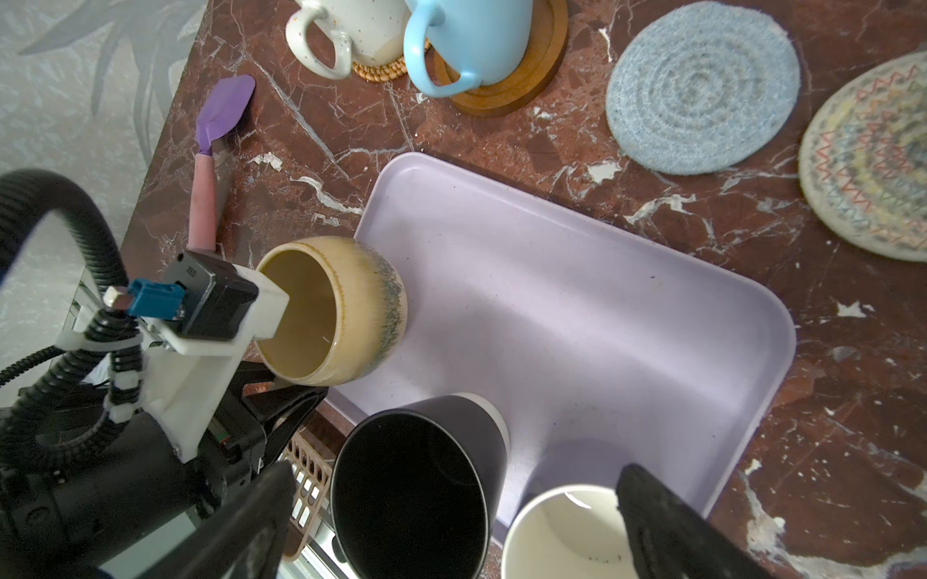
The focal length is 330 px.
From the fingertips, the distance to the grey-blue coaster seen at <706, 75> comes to 27.5 cm.
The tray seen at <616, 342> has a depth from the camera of 22.4 cm.
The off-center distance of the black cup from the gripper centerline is 2.0 cm to the left.
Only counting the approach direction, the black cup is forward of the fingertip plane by 10.2 cm.
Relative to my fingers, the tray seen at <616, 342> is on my right.
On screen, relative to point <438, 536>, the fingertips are higher.
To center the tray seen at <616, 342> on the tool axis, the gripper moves 11.6 cm to the right and 4.3 cm down.
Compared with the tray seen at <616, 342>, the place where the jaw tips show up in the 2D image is lower.
